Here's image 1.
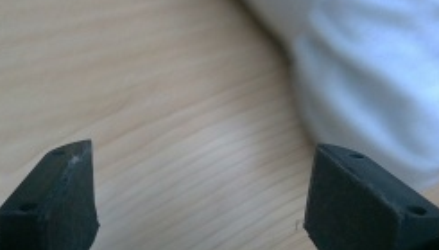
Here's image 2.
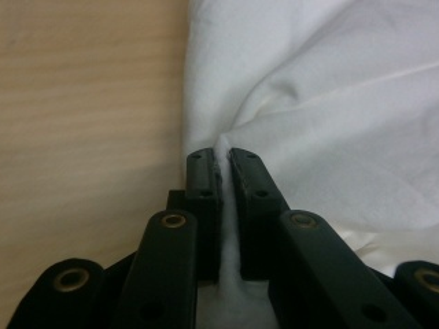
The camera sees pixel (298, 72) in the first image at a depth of 0.22 meters.
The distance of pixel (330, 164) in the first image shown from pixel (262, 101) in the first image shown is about 0.13 meters.
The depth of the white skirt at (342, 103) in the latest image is 0.17 meters.
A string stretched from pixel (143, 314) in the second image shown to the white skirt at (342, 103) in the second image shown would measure 0.16 meters.
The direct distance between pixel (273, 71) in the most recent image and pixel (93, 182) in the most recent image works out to 0.11 meters.
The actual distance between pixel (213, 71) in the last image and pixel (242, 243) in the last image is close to 0.09 meters.
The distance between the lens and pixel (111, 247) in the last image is 0.12 meters.
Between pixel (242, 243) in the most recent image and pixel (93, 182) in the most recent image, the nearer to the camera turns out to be pixel (242, 243) in the most recent image.
